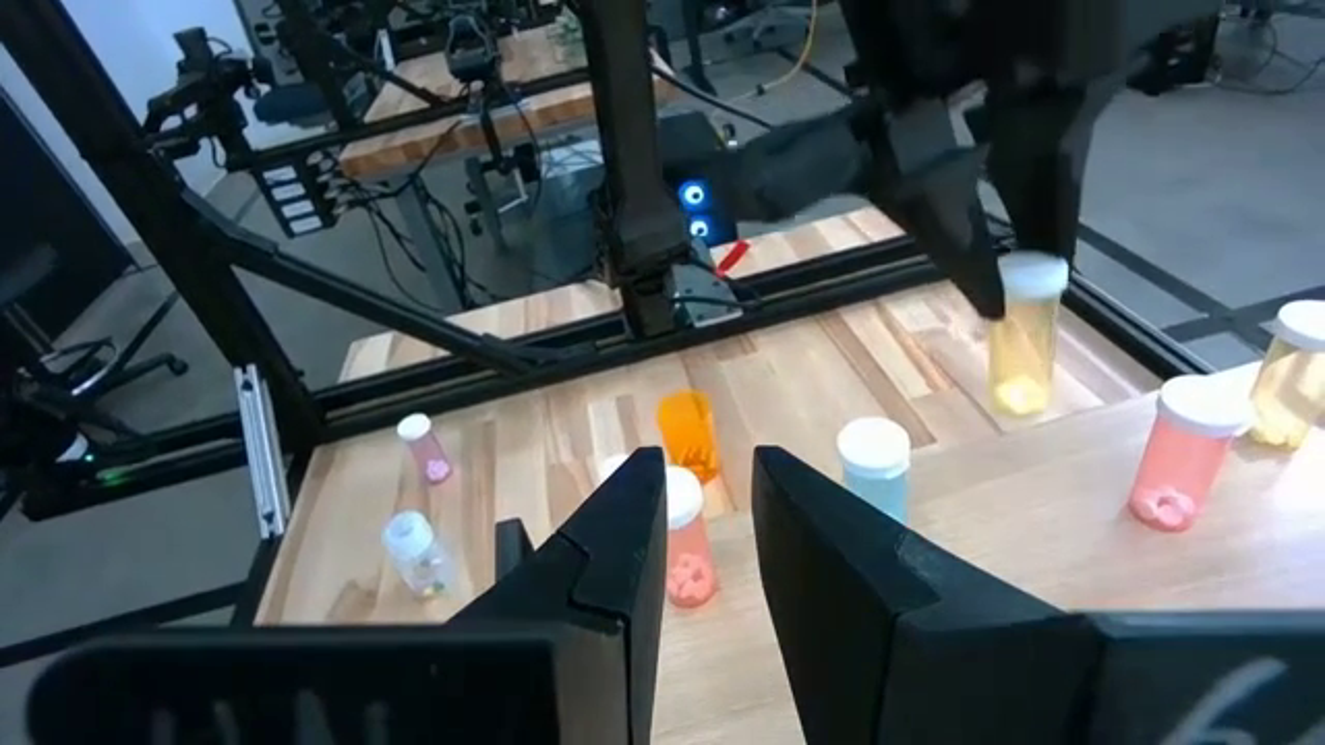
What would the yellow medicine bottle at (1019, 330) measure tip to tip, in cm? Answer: Approx. 6.6 cm.
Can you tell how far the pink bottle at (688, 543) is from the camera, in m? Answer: Approx. 0.258 m.
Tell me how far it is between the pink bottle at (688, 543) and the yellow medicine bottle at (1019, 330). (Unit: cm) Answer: Approx. 14.8 cm.
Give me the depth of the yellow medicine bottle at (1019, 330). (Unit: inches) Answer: Approx. 9.9 in.
